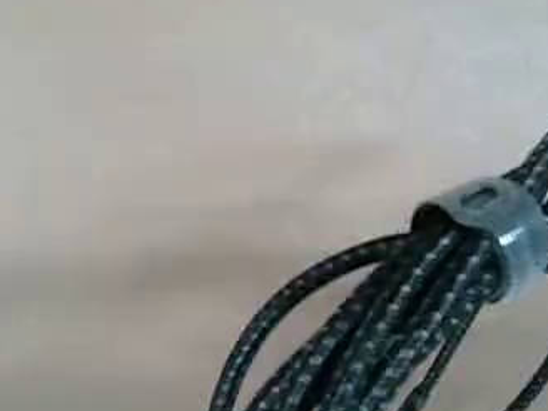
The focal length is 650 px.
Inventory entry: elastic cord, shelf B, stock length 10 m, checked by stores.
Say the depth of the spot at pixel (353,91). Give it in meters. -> ~0.317 m.
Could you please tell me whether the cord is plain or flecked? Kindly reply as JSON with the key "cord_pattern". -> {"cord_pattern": "flecked"}
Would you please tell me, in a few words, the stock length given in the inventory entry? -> 10 m
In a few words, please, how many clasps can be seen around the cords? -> Just one clasp
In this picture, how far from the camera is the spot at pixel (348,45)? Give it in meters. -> ~0.316 m.
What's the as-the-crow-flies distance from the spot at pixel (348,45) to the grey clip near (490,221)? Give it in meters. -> ~0.211 m.
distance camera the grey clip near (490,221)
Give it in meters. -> ~0.120 m.
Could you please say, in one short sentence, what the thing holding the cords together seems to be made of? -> It seems to be made of metal.
